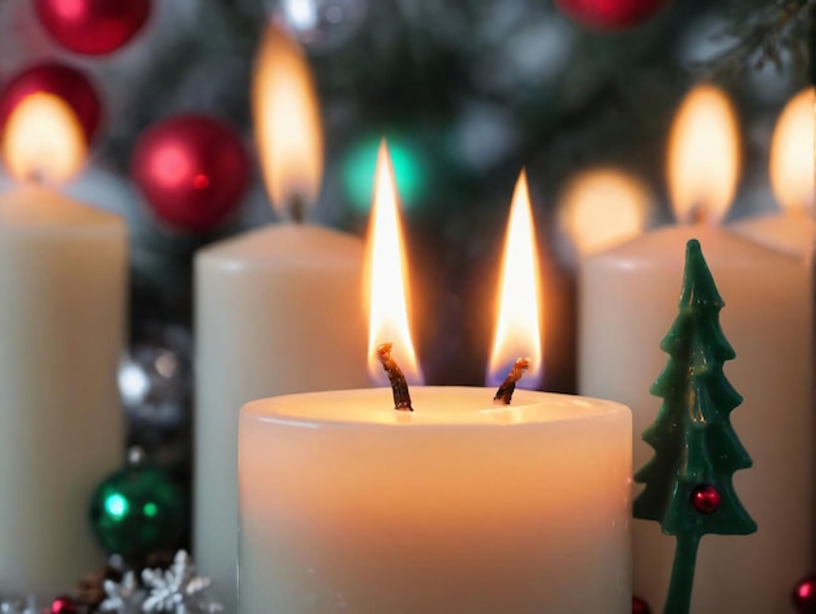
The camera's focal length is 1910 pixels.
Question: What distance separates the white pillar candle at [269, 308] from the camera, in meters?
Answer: The white pillar candle at [269, 308] sits about 0.663m away.

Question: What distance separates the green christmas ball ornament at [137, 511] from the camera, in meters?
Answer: The green christmas ball ornament at [137, 511] sits about 0.684m away.

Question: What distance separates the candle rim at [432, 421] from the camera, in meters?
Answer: The candle rim at [432, 421] sits about 0.501m away.

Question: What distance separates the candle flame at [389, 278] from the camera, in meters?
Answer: The candle flame at [389, 278] sits about 0.552m away.

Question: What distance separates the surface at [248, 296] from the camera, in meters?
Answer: The surface at [248, 296] sits about 0.665m away.

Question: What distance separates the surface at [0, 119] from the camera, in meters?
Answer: The surface at [0, 119] sits about 0.742m away.

